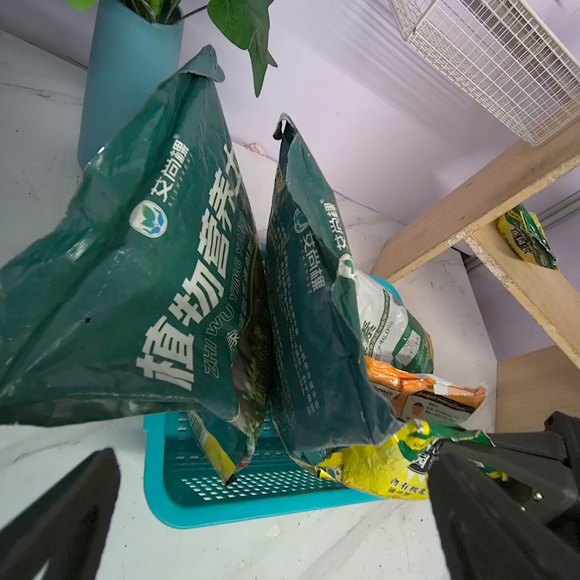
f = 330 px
### If this photo were rotated 90 degrees counterclockwise, would the blue pot located at (137,47) end up nearer the bottom or top?
(A) bottom
(B) top
(A) bottom

### To slide the blue pot located at (137,47) away from the centre of the photo, which side of it should I push, left or right?
(A) left
(B) right
(B) right

